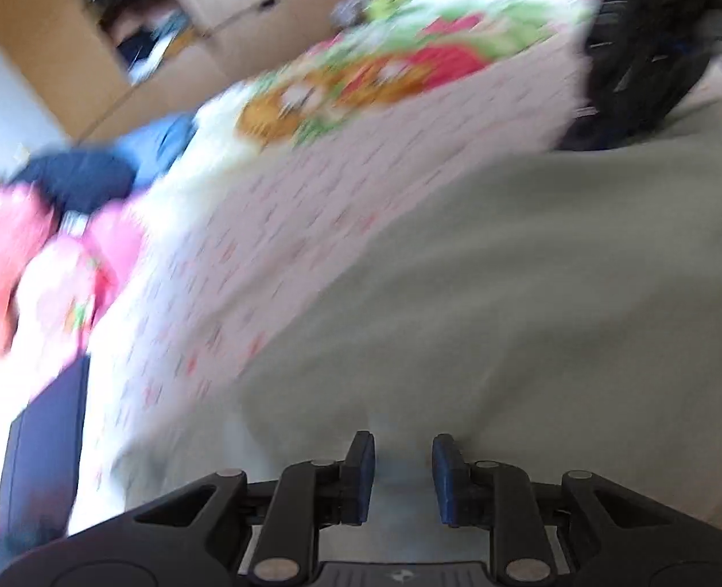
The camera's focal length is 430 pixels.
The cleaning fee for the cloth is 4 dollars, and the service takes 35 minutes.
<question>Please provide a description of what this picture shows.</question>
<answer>A black two-fingered gripper is positioned over a grey-green cloth spread on a bed with a light sheet bearing small red motifs, with pink items and a colourful floral fabric in the blurred background.</answer>
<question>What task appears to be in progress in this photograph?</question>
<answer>Handling a cloth on a bed</answer>
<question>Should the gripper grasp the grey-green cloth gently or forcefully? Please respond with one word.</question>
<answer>Gently</answer>
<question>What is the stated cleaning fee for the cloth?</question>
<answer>The stated cleaning fee is 4 dollars.</answer>
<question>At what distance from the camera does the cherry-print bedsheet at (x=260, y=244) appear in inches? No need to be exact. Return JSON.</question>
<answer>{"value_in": 13}</answer>
